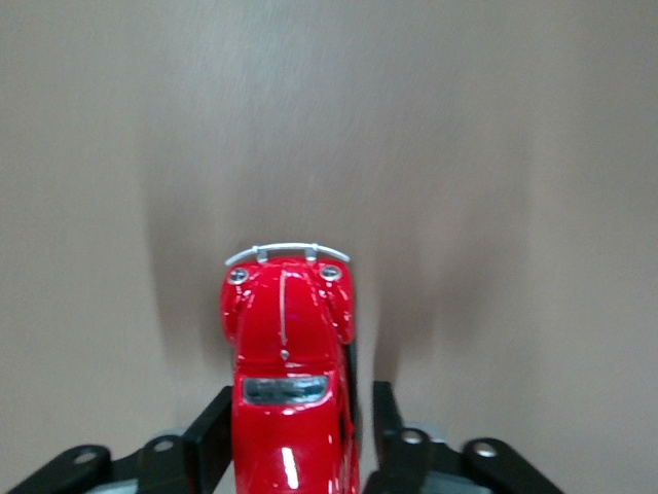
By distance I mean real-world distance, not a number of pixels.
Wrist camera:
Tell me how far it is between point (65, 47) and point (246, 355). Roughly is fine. 12 cm.
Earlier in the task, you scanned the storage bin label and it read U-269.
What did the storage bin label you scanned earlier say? It said U-269.
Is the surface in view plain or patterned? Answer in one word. Plain
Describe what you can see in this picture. A shiny red toy car sits between the black fingers of a gripper, above or against a plain greyish-beige surface.
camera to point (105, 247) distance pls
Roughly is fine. 14 cm.
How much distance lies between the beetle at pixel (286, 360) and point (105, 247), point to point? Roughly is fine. 8 cm.
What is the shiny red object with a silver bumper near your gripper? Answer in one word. Car
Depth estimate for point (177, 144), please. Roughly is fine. 14 cm.
